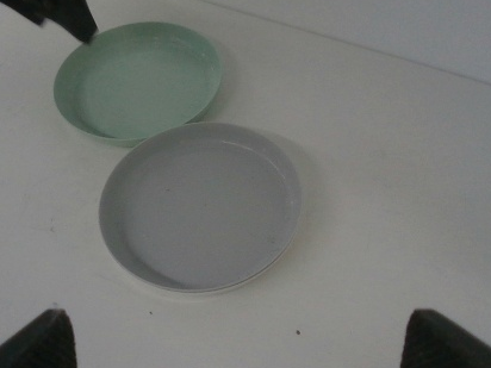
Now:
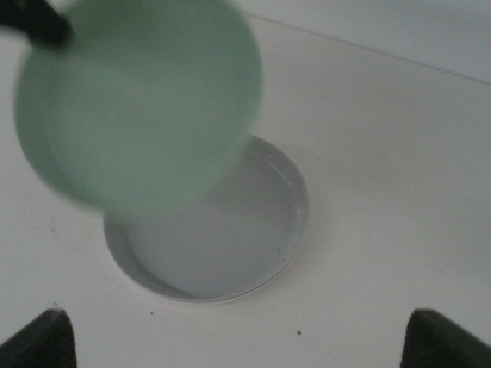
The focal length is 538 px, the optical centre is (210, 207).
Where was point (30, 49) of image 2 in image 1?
moved
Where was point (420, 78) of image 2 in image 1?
[417, 78]
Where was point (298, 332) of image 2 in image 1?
[296, 331]
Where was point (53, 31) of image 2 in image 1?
moved
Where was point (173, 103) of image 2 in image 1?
[172, 103]
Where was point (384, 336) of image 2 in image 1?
[381, 335]
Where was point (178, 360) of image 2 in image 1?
[176, 359]
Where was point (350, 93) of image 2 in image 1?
[348, 93]
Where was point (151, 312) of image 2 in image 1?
[150, 312]
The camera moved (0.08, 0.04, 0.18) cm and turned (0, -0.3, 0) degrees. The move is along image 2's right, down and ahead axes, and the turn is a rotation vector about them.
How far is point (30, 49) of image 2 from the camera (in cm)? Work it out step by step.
Same point in image 1: it moved, so can't triangulate
Depth ≈ 39.8 cm
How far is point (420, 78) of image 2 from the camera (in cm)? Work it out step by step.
Same point in image 1: (417, 78)
Lens distortion: small
Without the rotation = (417, 78) rotated by (0, 0.3, 0) degrees = (420, 78)
Disparity in x = 420 − 420 = 0 px, too small to triangulate
Depth ≈ 57.1 cm
